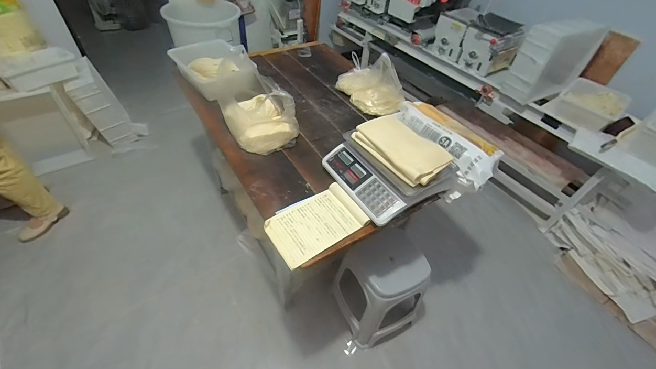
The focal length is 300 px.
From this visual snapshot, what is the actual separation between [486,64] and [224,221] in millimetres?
1963

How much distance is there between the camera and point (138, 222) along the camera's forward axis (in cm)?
179.1

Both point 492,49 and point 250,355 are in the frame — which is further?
point 492,49

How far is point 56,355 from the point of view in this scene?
130.7 centimetres

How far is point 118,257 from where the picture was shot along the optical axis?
1.654 metres

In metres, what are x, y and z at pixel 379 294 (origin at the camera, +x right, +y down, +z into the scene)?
(0.200, 0.427, 1.174)

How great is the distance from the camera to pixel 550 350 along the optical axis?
1562 millimetres

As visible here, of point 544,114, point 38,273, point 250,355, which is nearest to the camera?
point 250,355

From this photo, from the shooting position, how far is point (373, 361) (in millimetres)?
1410

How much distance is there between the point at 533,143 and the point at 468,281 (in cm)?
119.2

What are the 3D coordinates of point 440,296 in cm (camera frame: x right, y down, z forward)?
(61.2, 60.6, 164.3)

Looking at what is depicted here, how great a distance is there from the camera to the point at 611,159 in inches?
62.76

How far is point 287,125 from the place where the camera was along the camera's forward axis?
45.92 inches

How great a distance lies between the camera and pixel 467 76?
7.004 feet

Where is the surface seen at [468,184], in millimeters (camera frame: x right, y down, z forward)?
(470, 1, 1013)

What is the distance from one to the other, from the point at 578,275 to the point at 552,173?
63.7 cm

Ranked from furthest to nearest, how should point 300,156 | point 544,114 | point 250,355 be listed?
point 544,114
point 250,355
point 300,156

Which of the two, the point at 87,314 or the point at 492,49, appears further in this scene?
the point at 492,49

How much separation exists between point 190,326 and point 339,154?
1.075 metres

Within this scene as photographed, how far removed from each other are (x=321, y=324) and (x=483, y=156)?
102.8cm

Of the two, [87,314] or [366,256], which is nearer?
[366,256]

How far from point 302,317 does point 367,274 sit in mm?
470

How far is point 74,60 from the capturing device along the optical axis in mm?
1918
